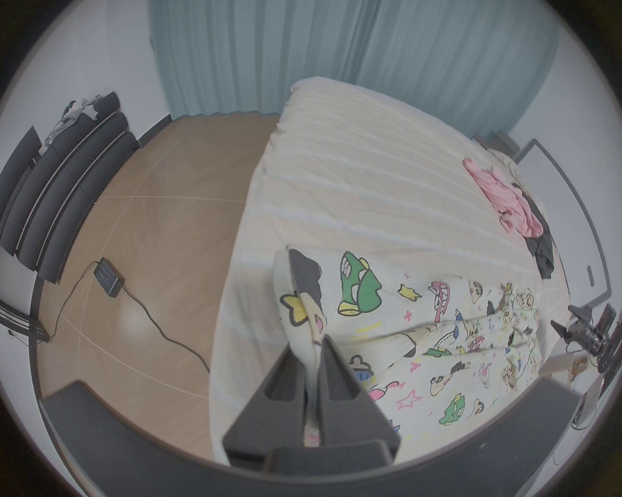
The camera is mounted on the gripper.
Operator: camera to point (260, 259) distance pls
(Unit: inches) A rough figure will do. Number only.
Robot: 8
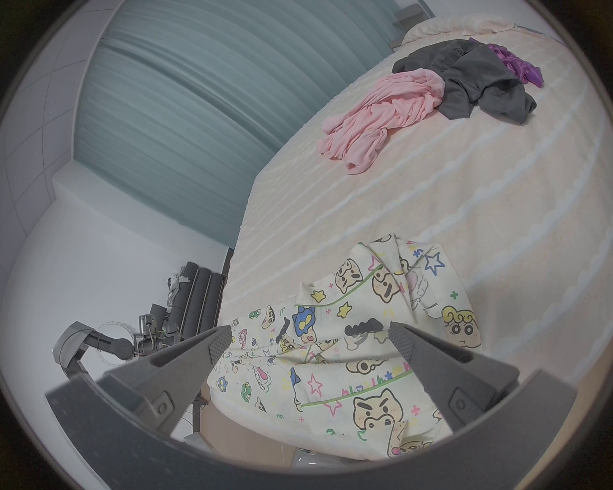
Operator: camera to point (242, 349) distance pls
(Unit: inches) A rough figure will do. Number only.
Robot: 13
